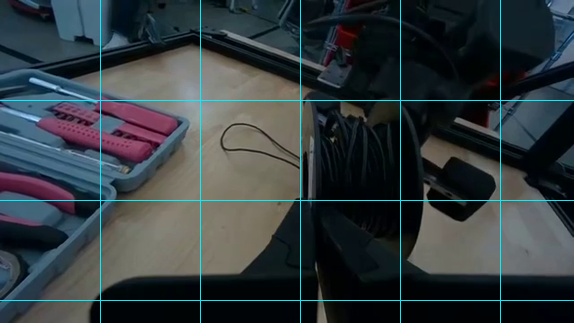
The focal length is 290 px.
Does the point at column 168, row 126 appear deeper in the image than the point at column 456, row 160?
Yep.

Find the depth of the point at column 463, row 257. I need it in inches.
Approximately 12.3 inches.

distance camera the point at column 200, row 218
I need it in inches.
Approximately 10.3 inches.

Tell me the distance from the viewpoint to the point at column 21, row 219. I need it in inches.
Approximately 7.7 inches.

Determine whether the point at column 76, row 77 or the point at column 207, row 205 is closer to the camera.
The point at column 207, row 205.

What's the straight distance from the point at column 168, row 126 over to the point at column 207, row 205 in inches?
Approximately 4.2 inches.

